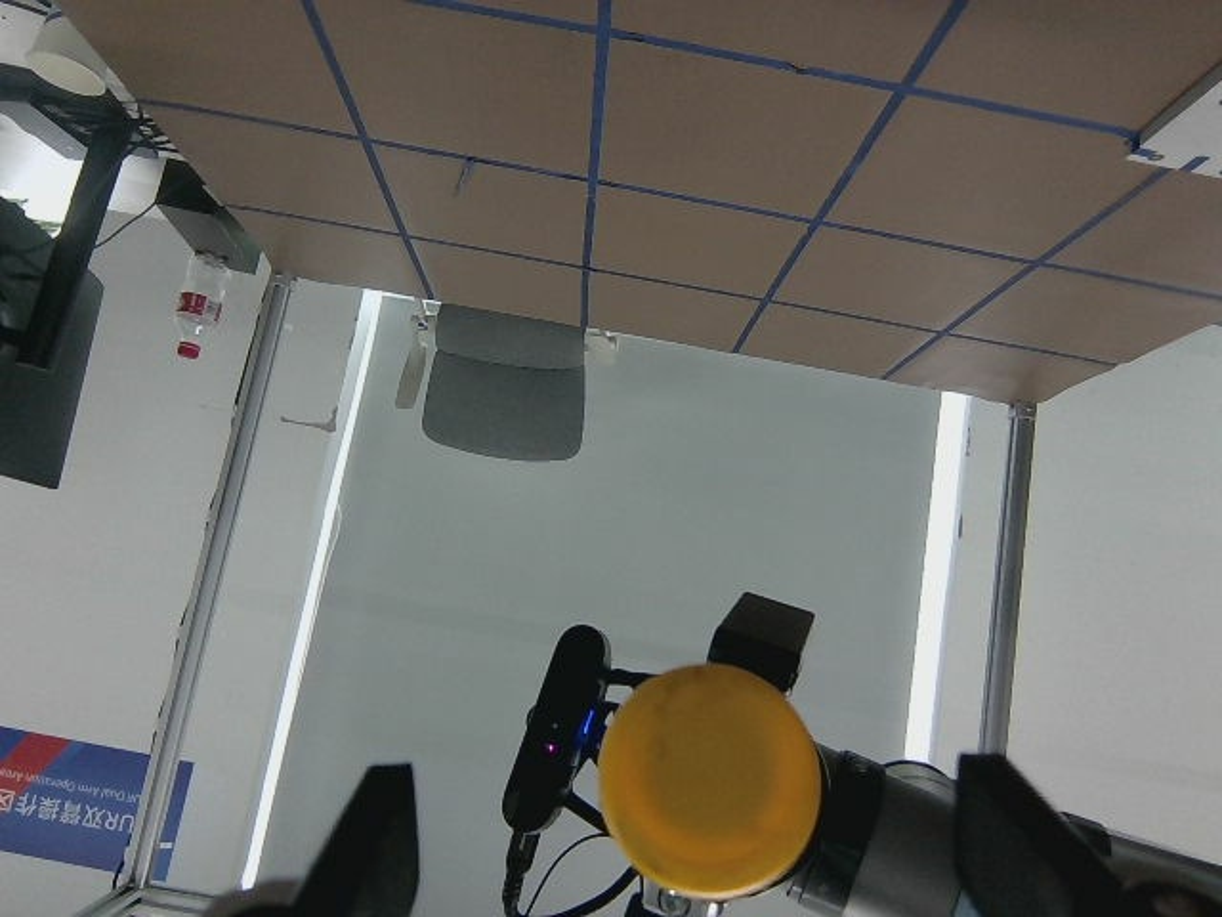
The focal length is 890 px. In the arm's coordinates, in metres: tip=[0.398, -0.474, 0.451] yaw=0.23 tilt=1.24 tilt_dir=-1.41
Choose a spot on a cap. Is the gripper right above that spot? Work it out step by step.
Cap: at (711, 776)
Spot straight below the gripper: above the image
Error right in the image ~ 0.011 m
Error up in the image ~ -0.058 m
Image right, in the arm's axes = (cos(yaw), sin(yaw)) = (cos(0.23), sin(0.23)) = (0.974, 0.228)
Image up, in the arm's axes = (-sin(yaw), cos(yaw)) = (-0.228, 0.974)
Move = error right * image right + error up * image up = 0.011 * (0.974, 0.228) + (-0.058) * (-0.228, 0.974) = (0.024, -0.054) m
Target = tip + move = (0.398, -0.474) + (0.024, -0.054) = (0.422, -0.528) m
Length of the move = sqrt(0.024**2 + (-0.054)**2) = 0.059 m
Lined up (within 0.02 m)? 0.059 >= 0.02, so no
